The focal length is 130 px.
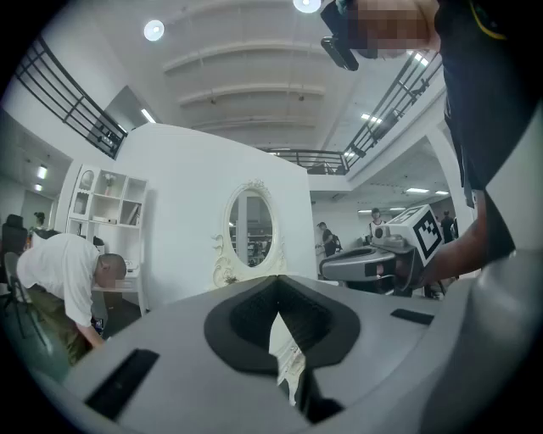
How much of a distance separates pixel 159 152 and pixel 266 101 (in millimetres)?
4074

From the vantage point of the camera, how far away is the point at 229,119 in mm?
4402

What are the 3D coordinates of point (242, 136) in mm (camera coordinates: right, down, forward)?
(-1374, -3571, 5250)

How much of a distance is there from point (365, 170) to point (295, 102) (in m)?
3.455

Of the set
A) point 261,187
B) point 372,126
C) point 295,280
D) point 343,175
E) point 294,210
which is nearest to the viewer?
point 295,280

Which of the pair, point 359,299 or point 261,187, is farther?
point 261,187

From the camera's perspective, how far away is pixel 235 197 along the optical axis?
815mm

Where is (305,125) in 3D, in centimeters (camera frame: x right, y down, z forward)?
(140.7, -378.6, 465.3)

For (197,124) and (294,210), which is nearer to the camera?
(294,210)

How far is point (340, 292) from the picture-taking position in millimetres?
68

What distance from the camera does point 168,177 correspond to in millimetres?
1494

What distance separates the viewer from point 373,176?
2667mm

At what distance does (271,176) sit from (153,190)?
66.68 inches

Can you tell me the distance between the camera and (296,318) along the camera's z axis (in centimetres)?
7.9

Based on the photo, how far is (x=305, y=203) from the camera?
1506 millimetres

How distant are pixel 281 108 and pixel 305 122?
1.182 m

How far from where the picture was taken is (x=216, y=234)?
0.707m

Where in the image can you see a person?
[60,279]
